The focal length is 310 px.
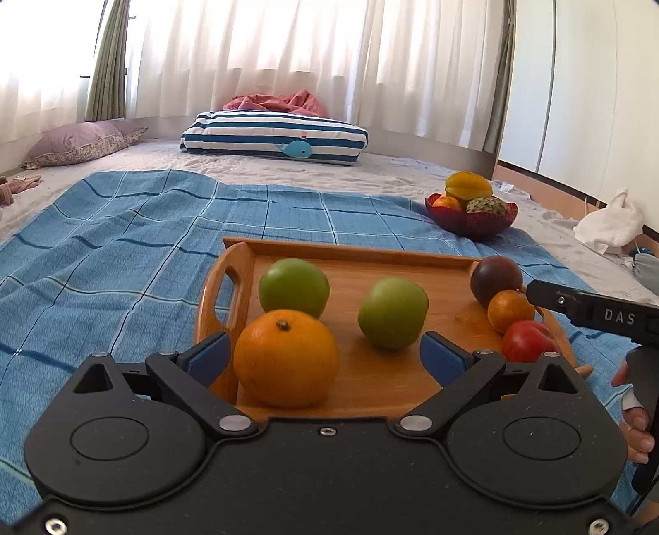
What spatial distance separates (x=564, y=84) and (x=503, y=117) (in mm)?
567

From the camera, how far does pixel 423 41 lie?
1.33 meters

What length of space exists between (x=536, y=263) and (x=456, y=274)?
238mm

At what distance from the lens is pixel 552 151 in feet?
3.50

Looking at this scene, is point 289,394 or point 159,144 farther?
point 159,144

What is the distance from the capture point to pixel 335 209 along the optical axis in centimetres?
58.5

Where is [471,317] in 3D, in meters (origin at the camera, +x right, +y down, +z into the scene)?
(0.155, 0.056, 0.311)

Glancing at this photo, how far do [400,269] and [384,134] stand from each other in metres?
1.42

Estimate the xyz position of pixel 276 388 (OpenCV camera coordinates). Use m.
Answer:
(-0.030, 0.069, 0.164)

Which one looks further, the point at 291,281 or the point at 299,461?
the point at 291,281

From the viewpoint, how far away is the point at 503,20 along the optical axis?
1237 mm

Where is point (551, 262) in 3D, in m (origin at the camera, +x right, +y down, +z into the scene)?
(0.453, -0.007, 0.512)

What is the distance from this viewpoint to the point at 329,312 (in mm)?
289

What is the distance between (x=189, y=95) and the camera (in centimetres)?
132.0

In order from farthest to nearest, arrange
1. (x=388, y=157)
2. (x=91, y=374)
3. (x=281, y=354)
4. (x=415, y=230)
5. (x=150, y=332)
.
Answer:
(x=388, y=157) > (x=415, y=230) > (x=150, y=332) > (x=281, y=354) > (x=91, y=374)

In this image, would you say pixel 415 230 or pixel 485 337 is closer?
pixel 485 337

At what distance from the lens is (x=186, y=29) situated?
113.3 centimetres

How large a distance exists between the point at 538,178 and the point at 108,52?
224.4 cm

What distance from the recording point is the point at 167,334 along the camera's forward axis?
0.23m

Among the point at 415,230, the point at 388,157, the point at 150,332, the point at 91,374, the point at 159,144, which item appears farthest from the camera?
the point at 388,157

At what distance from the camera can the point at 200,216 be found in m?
0.44

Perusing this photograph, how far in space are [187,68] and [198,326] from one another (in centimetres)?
165.4

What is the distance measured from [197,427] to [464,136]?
194.2 cm
